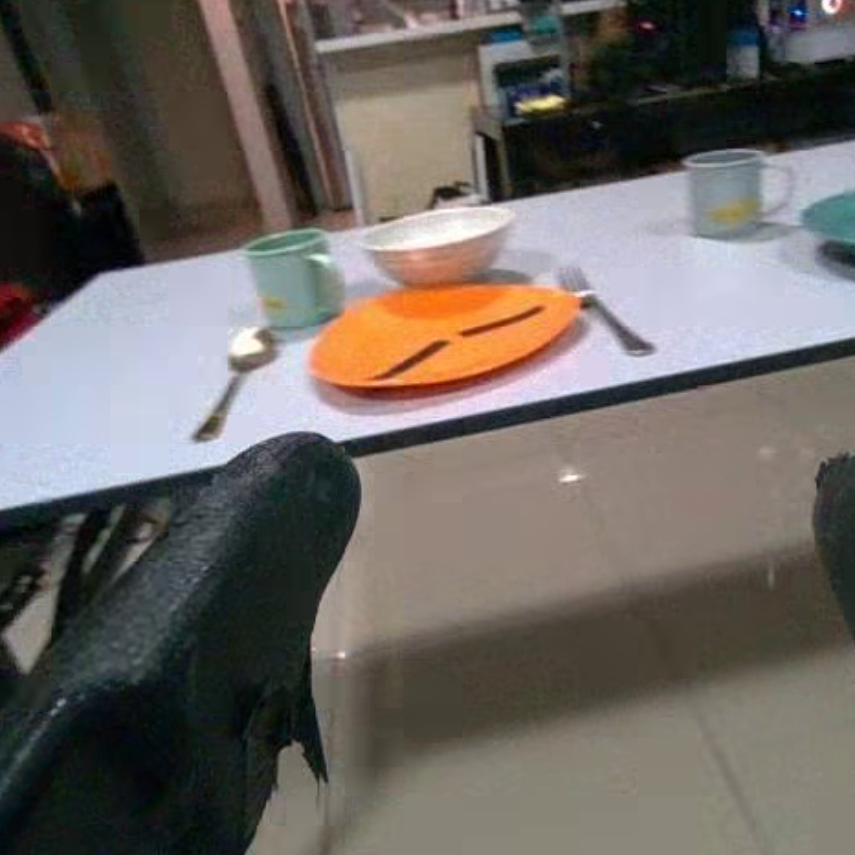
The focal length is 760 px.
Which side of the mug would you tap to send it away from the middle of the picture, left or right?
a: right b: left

a

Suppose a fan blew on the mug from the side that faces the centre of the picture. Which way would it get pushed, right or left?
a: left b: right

a

